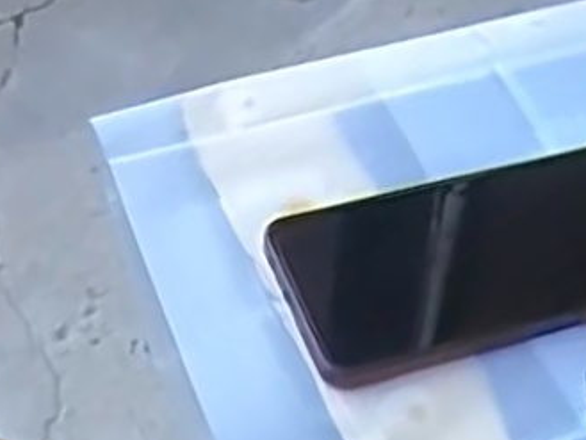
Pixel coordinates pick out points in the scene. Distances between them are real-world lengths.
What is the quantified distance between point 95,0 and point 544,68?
0.808m

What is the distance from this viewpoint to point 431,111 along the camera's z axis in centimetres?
51.4

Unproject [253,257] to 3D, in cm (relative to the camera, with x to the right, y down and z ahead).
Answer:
(-1.5, 1.4, 45.9)

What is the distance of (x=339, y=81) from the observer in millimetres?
530

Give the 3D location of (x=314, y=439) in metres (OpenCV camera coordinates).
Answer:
(0.008, 0.077, 0.417)

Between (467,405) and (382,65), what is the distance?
17.9 cm

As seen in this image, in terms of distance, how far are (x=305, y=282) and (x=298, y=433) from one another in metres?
0.063

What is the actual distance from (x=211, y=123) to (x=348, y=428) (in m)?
0.155

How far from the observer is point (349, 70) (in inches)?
21.02

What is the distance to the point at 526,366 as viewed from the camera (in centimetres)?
43.2

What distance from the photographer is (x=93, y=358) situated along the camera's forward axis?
3.257ft

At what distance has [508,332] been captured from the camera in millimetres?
441

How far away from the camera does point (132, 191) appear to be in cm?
47.8

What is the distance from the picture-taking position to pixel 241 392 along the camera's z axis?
425 mm

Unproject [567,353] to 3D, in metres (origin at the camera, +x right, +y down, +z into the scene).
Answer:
(0.101, 0.049, 0.437)

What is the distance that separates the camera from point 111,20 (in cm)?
124.3

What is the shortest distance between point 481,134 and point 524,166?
0.023 m
